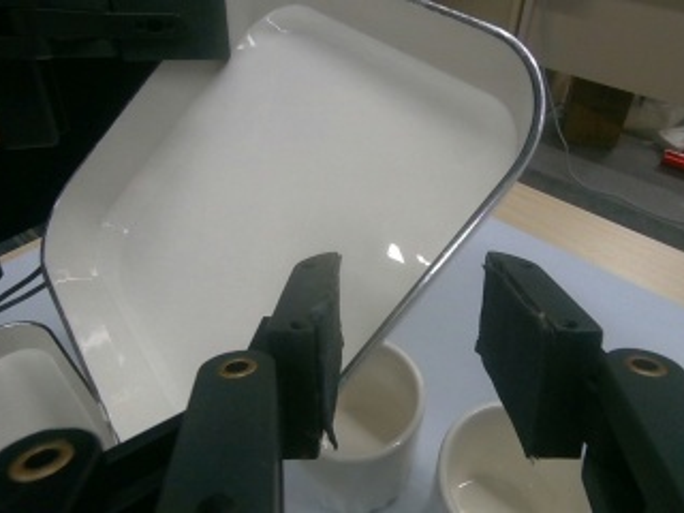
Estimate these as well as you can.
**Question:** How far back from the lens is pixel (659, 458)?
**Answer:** 49 mm.

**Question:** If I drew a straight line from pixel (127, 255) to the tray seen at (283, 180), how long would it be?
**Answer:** 81 mm.

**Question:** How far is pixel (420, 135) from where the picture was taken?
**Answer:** 165 mm.

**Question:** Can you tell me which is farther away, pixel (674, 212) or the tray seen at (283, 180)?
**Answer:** Pixel (674, 212).

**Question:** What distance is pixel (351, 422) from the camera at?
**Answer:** 255 mm.

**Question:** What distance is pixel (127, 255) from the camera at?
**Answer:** 209 mm.

